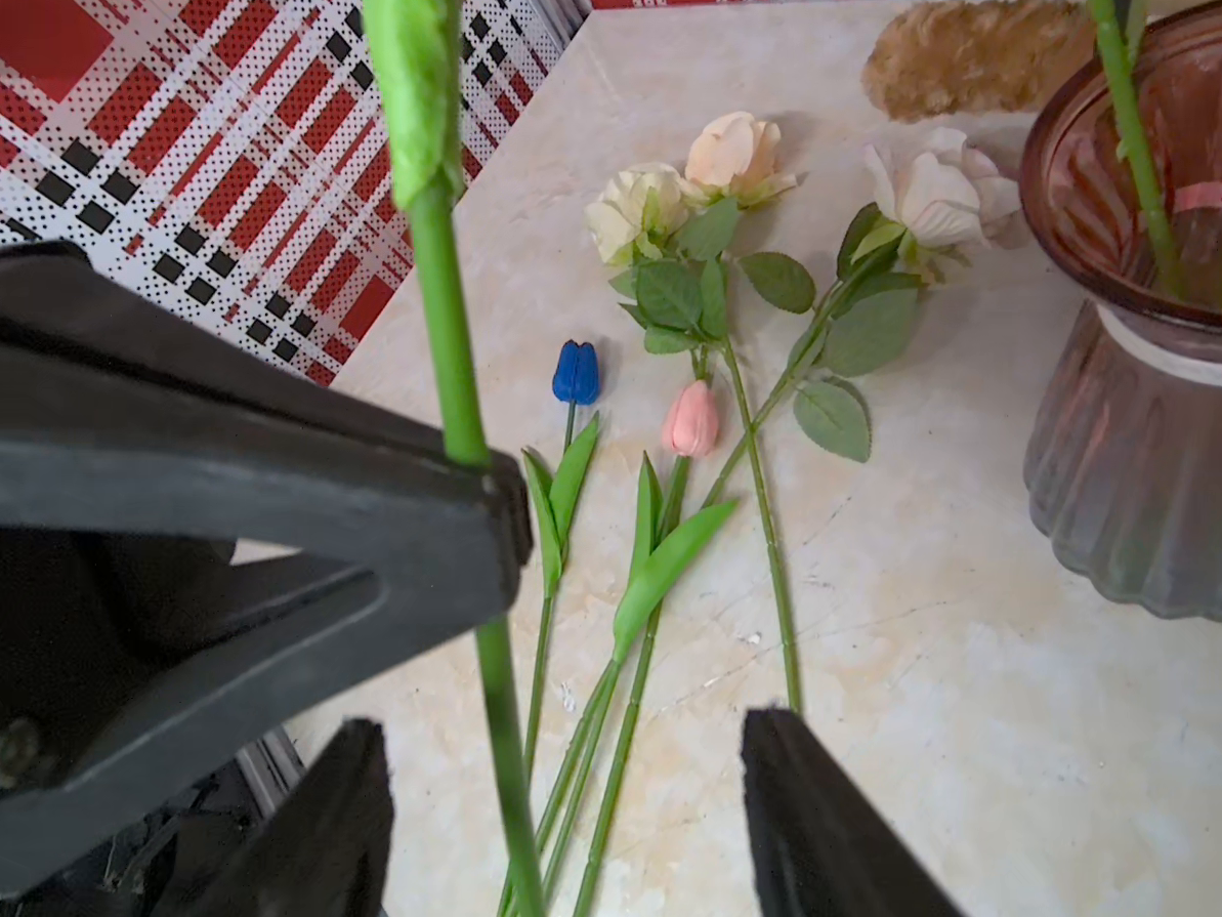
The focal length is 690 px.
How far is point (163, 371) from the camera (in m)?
0.083
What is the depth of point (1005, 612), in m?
0.324
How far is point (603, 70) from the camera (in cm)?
73.0
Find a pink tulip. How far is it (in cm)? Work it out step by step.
Position in the image: (692, 414)
Edges: (687, 456), (697, 380)
Span in pixels = sqrt((697 - 687)**2 + (456 - 380)**2) = 77 px
True span ~ 4.7 cm
Distance = focal length * true span / span in pixels = 690 * 4.7 / 77 = 42.1 cm
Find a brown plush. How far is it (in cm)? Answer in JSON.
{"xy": [986, 55], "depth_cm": 38.3}
